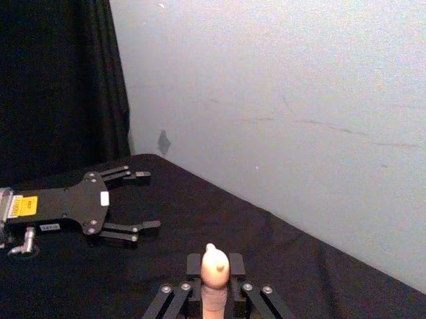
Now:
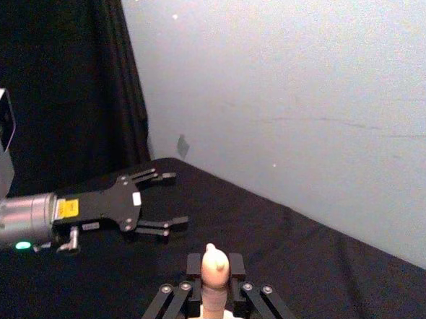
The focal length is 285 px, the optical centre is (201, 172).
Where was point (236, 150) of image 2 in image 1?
[218, 149]
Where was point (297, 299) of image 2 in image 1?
hidden
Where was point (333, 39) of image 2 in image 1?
[325, 39]
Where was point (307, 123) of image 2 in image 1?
[294, 125]
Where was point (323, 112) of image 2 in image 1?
[311, 115]
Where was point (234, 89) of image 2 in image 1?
[220, 85]
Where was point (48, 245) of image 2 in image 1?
[2, 245]
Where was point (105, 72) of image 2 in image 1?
[86, 60]
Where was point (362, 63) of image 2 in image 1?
[353, 66]
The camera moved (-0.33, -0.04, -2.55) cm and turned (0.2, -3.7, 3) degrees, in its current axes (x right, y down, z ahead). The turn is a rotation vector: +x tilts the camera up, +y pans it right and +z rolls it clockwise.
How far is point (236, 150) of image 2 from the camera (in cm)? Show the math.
Match in image 1: (218, 149)
Lens distortion: small
Corrected for the turn = (218, 149) rotated by (-0.2, 3.7, -3) degrees = (235, 149)
Shift in x = 235 - 236 = -1 px, too small to triangulate
Depth by eye ~ 61.9 cm
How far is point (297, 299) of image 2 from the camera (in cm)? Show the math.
Match in image 1: hidden, so can't triangulate
Depth by eye ~ 34.9 cm
